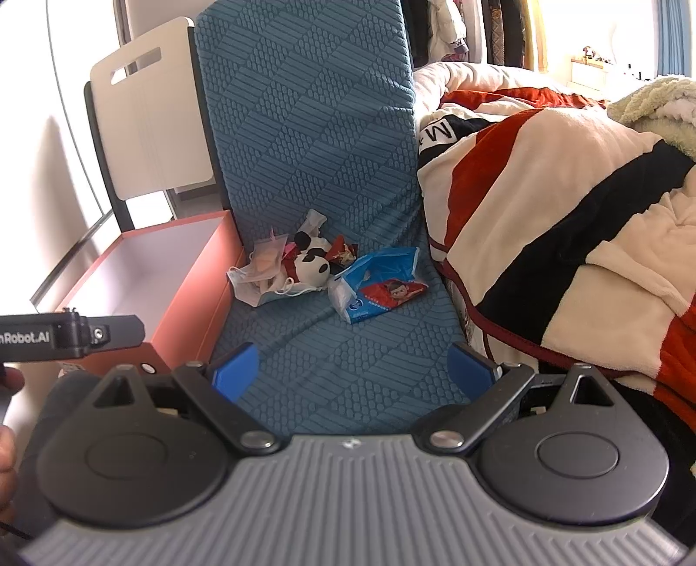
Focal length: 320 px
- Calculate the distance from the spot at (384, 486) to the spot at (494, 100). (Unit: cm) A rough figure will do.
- About 75 cm.
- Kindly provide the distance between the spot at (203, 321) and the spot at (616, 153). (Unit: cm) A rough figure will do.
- About 60 cm.
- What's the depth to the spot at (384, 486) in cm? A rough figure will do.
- About 5 cm.
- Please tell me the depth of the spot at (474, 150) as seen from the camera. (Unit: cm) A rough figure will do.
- About 37 cm.
